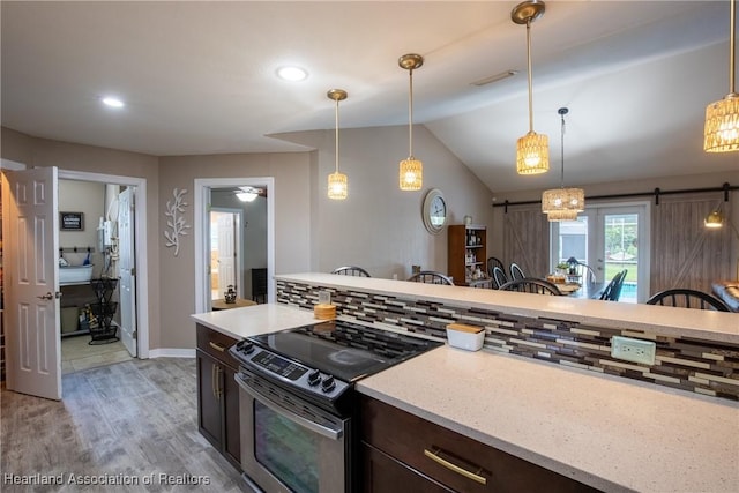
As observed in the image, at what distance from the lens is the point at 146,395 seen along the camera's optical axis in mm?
3141

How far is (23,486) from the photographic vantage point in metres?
2.02

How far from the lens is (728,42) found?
3094 millimetres

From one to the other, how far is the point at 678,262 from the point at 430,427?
6.29 meters

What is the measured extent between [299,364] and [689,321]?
1.44 m

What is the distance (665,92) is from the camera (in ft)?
13.1

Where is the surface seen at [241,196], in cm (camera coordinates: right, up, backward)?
(-206, 80, -571)

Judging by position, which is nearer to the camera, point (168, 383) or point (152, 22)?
point (152, 22)

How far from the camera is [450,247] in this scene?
5863mm

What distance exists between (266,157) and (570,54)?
3045 millimetres

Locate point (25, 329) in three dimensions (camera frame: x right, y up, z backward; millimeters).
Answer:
(-3077, -745, -3166)

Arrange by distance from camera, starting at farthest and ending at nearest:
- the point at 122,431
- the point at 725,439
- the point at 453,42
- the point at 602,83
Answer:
the point at 602,83, the point at 122,431, the point at 453,42, the point at 725,439

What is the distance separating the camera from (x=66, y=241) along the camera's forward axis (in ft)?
17.4

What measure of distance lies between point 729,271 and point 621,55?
14.9 feet

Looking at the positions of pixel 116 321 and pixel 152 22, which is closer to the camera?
pixel 152 22

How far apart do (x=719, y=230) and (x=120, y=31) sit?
7183 millimetres

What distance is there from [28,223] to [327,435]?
3532 mm

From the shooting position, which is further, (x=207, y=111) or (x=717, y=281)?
(x=717, y=281)

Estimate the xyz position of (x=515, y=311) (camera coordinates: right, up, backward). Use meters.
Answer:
(0.62, -0.27, -1.50)

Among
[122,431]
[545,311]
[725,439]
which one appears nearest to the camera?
[725,439]

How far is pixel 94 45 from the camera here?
1.85 m

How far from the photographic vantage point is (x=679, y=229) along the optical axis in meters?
5.37

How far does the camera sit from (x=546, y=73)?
2664 millimetres
